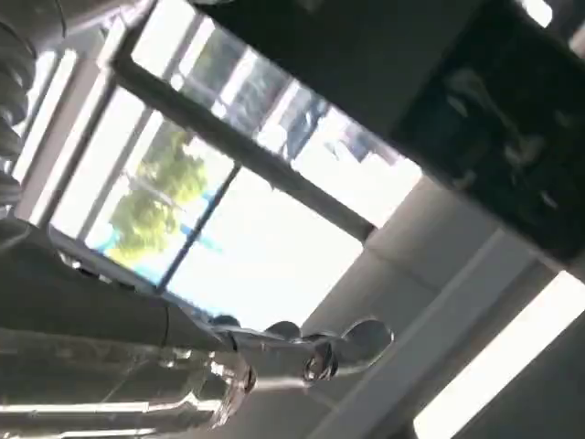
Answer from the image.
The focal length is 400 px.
what depth is the spot at (173, 169) at
Roughly is fine.
Answer:
8 feet
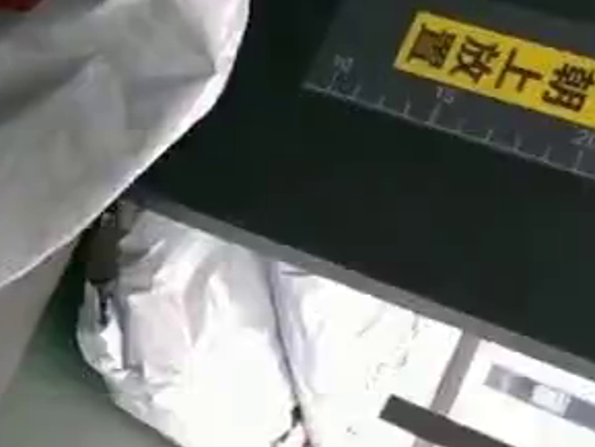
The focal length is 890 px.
what depth is the spot at (585, 404) at
Roughly is fine.
Answer:
8 feet
